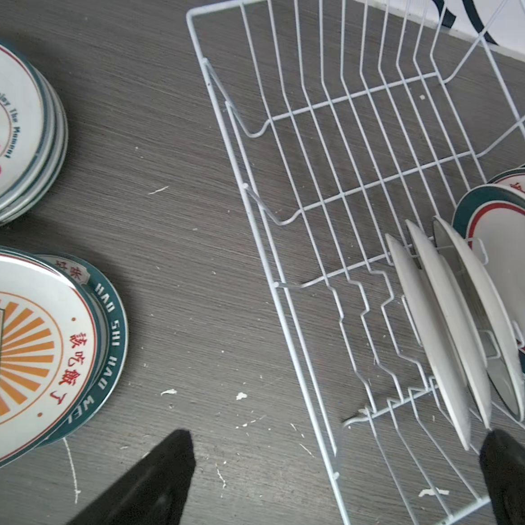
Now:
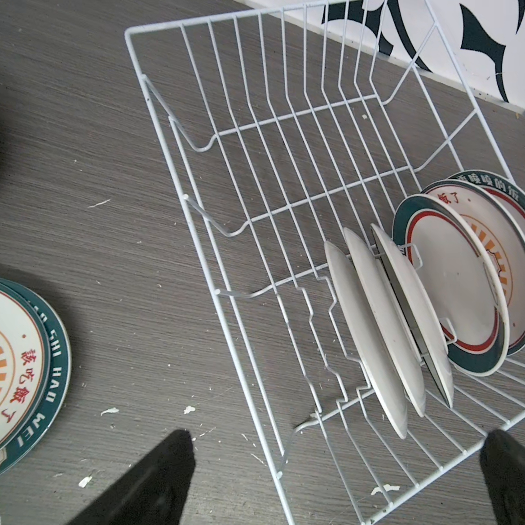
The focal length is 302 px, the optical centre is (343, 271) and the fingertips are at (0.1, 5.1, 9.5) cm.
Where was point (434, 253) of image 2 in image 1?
[502, 249]
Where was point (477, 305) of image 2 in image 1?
out of view
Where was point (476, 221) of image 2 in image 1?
out of view
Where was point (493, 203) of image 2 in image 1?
out of view
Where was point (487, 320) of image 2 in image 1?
out of view
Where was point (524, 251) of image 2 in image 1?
out of view
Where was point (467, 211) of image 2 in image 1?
out of view
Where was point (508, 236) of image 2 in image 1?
out of view
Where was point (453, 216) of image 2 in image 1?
out of view
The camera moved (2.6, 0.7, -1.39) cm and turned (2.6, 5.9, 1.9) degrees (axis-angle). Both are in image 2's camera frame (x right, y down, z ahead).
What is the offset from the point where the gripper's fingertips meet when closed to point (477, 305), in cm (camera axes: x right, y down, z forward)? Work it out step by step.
In image 1: out of view, so can't triangulate
Depth by eye ~ 27.9 cm
Right of the camera ~ 12.4 cm
Down from the camera ~ 2.9 cm
From the fingertips = (right, down, depth) - fingertips = (12.4, 2.9, 27.9) - (0.1, 5.1, 9.5) = (12.3, -2.2, 18.4) cm
If I closed now, would that point be between the fingertips? no
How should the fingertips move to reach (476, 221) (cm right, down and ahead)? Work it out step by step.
In image 1: out of view, so can't triangulate
Depth by eye ~ 28.1 cm
Right of the camera ~ 12.4 cm
Down from the camera ~ -4.4 cm
From the fingertips = (right, down, depth) - fingertips = (12.4, -4.4, 28.1) - (0.1, 5.1, 9.5) = (12.3, -9.5, 18.6) cm
If I closed now, would that point be between the fingertips? no
